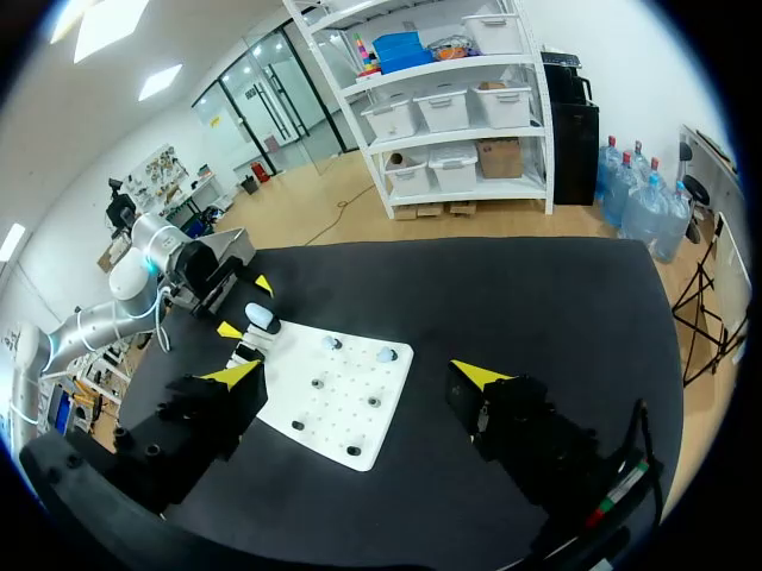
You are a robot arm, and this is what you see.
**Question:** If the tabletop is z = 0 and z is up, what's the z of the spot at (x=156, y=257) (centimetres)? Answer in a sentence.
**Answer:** Measured up from the tabletop, the spot at (x=156, y=257) is at 20.2 cm.

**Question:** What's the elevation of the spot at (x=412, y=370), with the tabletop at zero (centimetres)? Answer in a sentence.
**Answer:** The spot at (x=412, y=370) is 0.0 cm above the tabletop.

